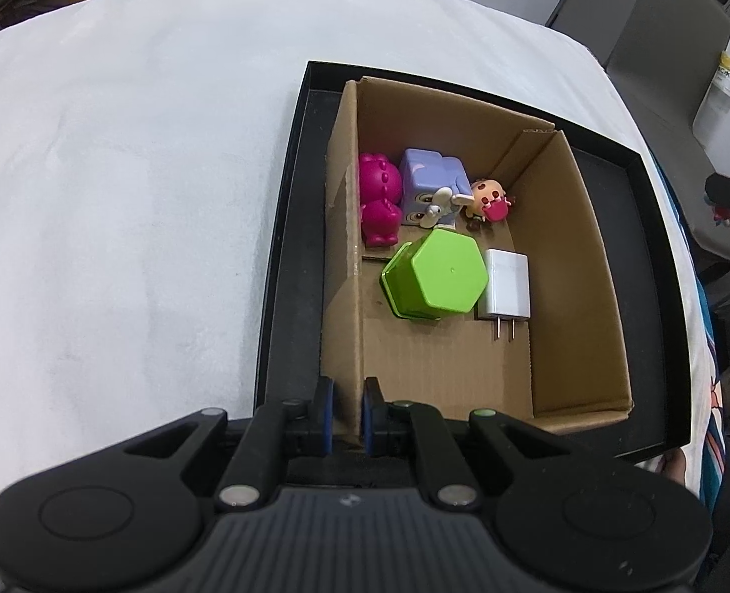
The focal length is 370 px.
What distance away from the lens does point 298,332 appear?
23.7cm

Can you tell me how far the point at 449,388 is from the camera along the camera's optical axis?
0.227m

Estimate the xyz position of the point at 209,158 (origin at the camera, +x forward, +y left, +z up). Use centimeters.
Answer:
(26.9, 12.4, 11.1)

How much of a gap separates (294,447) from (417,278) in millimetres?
128

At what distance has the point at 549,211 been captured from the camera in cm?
23.1

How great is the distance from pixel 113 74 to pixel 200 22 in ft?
0.426

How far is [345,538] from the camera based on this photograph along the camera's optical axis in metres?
0.049

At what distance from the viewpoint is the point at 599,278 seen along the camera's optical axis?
0.188m

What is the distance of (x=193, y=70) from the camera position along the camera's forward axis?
0.304m

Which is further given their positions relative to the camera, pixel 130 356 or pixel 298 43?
pixel 298 43

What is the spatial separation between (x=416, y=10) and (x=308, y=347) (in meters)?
0.485

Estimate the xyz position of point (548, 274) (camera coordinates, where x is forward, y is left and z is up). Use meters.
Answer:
(0.232, -0.124, 0.015)

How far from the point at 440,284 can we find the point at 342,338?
75 millimetres

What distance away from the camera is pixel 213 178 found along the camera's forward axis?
0.263 meters

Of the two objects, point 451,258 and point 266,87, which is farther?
point 266,87

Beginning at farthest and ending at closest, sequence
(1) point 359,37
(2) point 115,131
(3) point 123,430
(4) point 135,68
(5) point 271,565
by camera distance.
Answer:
(1) point 359,37, (4) point 135,68, (2) point 115,131, (3) point 123,430, (5) point 271,565

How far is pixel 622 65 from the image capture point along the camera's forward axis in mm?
536

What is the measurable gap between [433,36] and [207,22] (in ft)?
0.941

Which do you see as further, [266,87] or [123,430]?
[266,87]

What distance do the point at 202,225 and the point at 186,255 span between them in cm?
2.6

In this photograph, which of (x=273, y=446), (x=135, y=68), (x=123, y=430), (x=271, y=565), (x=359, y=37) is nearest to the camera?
(x=271, y=565)

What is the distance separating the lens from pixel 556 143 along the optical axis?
0.219 meters

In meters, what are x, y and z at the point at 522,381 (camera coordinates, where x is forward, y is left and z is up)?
(0.238, -0.109, -0.058)
